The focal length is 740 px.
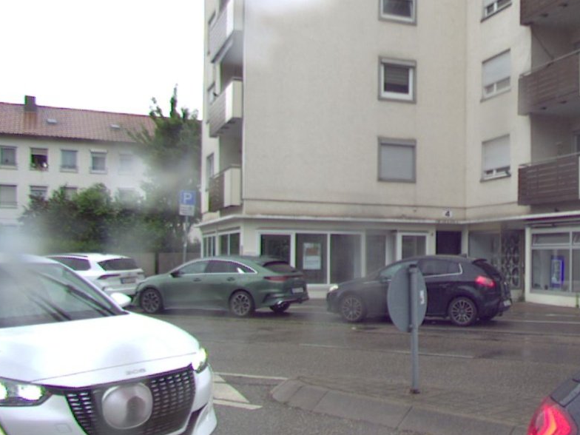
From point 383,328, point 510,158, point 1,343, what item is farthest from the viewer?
point 510,158

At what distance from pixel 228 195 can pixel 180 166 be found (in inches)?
555

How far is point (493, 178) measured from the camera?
24502 mm

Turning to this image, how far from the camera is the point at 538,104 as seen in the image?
69.5ft

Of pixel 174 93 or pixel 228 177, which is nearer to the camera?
pixel 228 177

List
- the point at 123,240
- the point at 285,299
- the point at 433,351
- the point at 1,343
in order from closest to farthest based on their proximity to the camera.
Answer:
the point at 1,343, the point at 433,351, the point at 285,299, the point at 123,240

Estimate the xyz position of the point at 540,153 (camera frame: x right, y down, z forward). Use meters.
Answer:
(7.81, -1.97, 22.19)

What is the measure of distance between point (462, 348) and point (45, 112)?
54026 mm

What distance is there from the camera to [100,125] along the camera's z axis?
60621 mm

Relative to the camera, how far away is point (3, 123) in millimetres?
57597

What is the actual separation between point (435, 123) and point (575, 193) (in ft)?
25.6

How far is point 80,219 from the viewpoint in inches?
1521

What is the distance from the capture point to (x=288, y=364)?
9.79 m

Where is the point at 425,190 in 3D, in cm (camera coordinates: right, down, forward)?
(483, -95, 2595)

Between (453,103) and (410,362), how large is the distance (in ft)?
58.8

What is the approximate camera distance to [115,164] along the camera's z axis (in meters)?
58.1

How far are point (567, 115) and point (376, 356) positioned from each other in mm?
14387

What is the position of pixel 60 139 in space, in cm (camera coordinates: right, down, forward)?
(-1573, -532, 5679)

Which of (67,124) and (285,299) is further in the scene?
(67,124)

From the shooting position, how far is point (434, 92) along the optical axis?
85.9 feet

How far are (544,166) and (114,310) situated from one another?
17.4 m

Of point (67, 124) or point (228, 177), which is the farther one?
point (67, 124)

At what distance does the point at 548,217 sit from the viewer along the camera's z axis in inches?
808
